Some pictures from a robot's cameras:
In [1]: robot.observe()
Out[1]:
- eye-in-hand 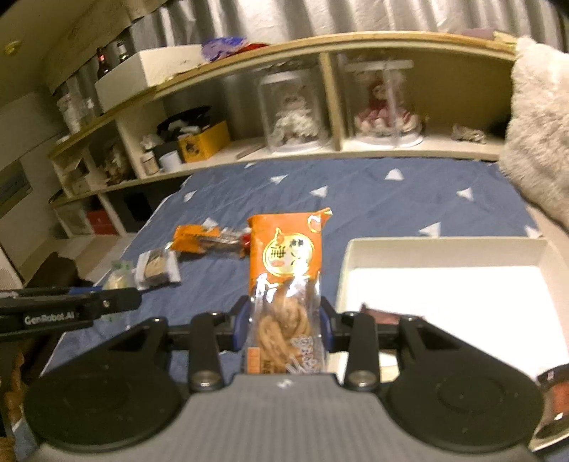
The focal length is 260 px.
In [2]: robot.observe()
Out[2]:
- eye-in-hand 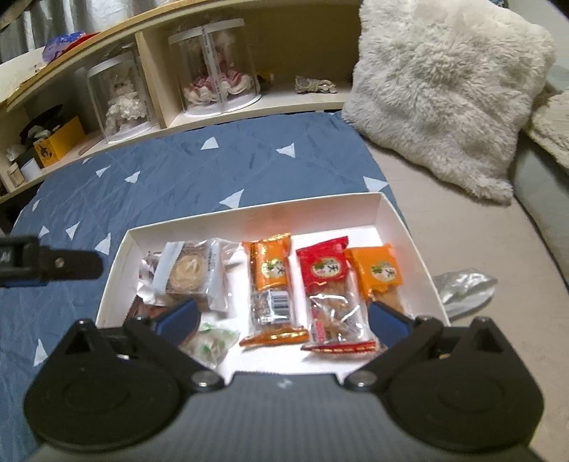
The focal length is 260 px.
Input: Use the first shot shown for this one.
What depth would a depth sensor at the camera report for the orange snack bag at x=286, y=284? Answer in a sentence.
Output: Its depth is about 0.135 metres.
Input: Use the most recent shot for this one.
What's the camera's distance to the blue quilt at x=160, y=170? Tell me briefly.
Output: 0.433 metres from the camera.
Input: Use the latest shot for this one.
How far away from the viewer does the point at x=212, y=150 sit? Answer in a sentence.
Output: I'd estimate 0.453 metres.
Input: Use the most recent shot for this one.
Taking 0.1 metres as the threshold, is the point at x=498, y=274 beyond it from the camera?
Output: Yes
